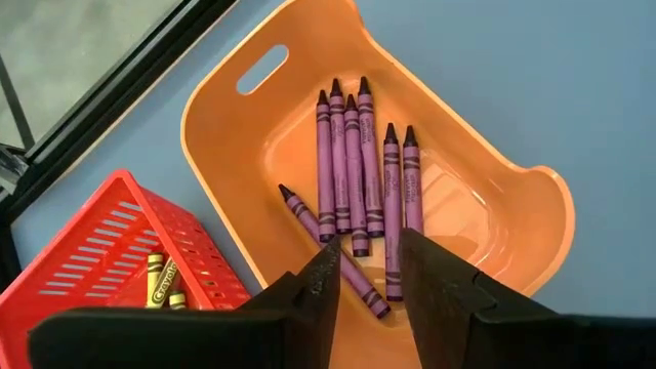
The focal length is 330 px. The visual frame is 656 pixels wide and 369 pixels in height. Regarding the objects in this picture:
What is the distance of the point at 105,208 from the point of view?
0.18 m

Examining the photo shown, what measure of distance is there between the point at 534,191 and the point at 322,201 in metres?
0.10

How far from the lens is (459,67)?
0.19 meters

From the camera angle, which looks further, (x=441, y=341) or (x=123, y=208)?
(x=123, y=208)

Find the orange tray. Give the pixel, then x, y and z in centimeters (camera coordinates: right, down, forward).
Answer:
(306, 133), at (-1.5, -3.3, 20.4)

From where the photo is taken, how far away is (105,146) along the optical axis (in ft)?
0.87

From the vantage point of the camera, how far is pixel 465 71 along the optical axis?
0.18 meters

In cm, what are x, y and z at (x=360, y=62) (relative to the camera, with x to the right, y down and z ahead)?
(1.7, -7.0, 18.5)

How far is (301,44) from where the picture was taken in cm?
17.6

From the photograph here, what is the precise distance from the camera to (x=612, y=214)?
0.15 m

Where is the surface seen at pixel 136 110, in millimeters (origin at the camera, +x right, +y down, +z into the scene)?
(-154, -62, 262)

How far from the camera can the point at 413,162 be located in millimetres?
172

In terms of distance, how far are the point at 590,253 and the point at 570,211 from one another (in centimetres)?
6.9

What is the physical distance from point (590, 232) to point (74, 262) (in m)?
0.27

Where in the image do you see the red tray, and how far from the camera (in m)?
[92, 255], 0.194 m

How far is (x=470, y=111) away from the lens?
0.587ft

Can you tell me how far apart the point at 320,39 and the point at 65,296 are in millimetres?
214

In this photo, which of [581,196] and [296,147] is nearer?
[581,196]

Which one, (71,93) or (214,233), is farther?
(71,93)
